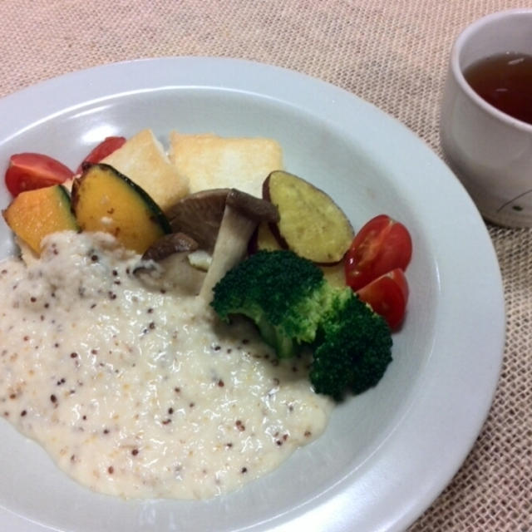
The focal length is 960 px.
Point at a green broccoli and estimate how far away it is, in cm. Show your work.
Location: (307, 320)
Opposite edges: (233, 268), (384, 370)
Span in pixels = sqrt((384 - 233)**2 + (370 - 268)**2) = 182 px
True span ~ 6.6 cm
Depth = focal length * true span / span in pixels = 960 * 6.6 / 182 = 34.8 cm
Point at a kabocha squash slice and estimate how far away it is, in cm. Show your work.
Location: (117, 208)
Opposite edges: (75, 179), (160, 237)
Span in pixels = sqrt((160 - 75)**2 + (237 - 179)**2) = 103 px
True span ~ 3.9 cm
Depth = focal length * true span / span in pixels = 960 * 3.9 / 103 = 36.3 cm
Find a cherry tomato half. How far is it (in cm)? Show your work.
Location: (377, 251)
Opposite edges: (346, 282), (403, 225)
Span in pixels = sqrt((403 - 346)**2 + (282 - 225)**2) = 81 px
True span ~ 3.0 cm
Depth = focal length * true span / span in pixels = 960 * 3.0 / 81 = 35.6 cm
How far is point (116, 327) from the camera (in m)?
0.36
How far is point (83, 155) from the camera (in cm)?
42.1
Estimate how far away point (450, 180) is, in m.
0.37
